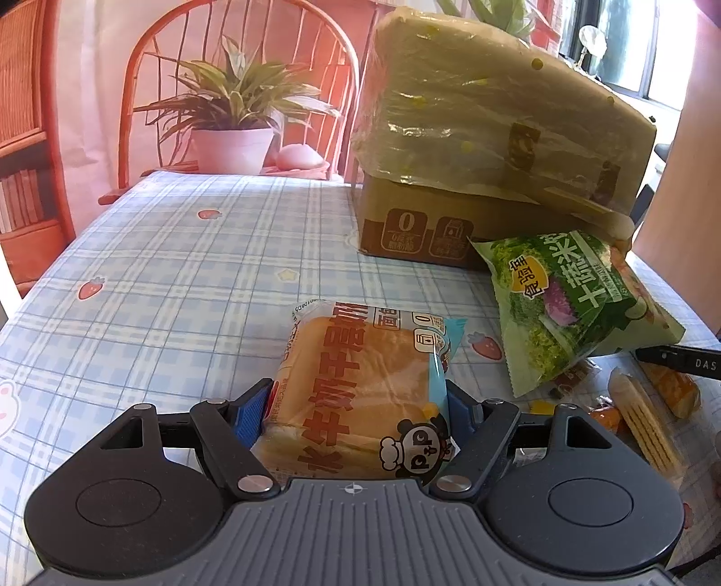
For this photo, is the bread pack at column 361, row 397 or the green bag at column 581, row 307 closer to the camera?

bread pack

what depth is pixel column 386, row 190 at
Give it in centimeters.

26.6

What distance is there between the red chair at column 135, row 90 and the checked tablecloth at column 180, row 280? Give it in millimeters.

396

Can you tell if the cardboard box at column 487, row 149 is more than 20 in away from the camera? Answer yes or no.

no

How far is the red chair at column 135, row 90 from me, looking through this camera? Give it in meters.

0.367

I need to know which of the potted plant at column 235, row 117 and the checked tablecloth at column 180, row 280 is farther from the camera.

potted plant

